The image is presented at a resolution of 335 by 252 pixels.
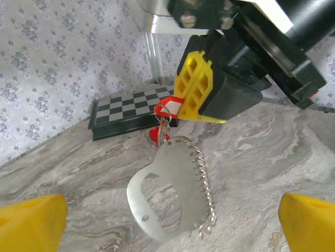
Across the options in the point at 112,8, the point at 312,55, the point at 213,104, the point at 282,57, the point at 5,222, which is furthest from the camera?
the point at 112,8

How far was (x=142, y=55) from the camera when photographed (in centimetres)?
89.9

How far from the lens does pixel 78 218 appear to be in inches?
15.17

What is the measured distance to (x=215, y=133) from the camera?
0.545 metres

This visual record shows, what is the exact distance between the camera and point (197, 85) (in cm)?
15.7

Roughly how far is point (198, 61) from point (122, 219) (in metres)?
0.320

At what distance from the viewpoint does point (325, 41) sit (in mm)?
542

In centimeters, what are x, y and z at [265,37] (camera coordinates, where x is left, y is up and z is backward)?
(-5.4, 4.9, -11.5)

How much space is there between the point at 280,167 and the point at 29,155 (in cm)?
63.1

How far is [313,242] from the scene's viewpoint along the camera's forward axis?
7.2 centimetres

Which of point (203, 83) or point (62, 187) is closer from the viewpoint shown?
point (203, 83)

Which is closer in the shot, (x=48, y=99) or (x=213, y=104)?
(x=213, y=104)

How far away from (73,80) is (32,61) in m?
0.131

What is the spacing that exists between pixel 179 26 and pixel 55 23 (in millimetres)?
670

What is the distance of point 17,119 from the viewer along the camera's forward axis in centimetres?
59.0

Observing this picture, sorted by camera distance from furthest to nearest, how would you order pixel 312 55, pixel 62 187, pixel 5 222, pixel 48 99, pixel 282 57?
pixel 48 99
pixel 312 55
pixel 62 187
pixel 282 57
pixel 5 222

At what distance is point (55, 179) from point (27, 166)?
0.125 metres

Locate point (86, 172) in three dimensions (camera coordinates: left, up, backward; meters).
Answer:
(0.188, -0.108, -0.490)

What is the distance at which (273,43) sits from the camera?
0.112 metres

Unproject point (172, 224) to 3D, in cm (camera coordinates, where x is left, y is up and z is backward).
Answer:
(-0.7, -16.4, -35.0)

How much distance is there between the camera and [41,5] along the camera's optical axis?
1.895 feet

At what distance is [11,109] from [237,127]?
0.610 m
